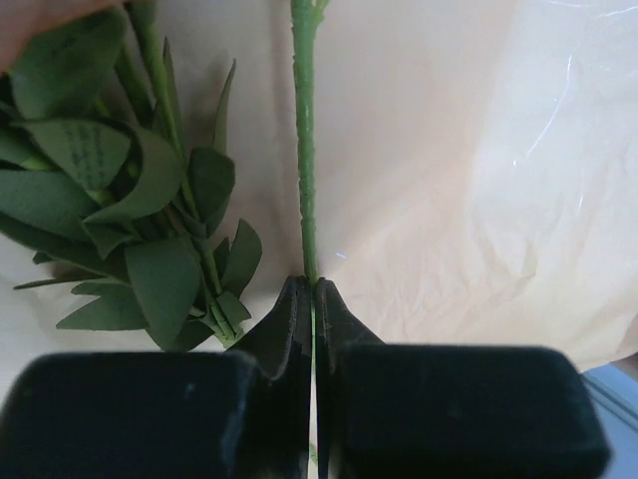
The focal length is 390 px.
The surface at (170, 245) — depth, in mm? Number only.
95
The surface at (268, 68) — depth, in mm? Number only.
100
The surface at (517, 153) — depth, in mm? Number only.
170
The surface at (480, 240) — depth, in mm? Number only.
197
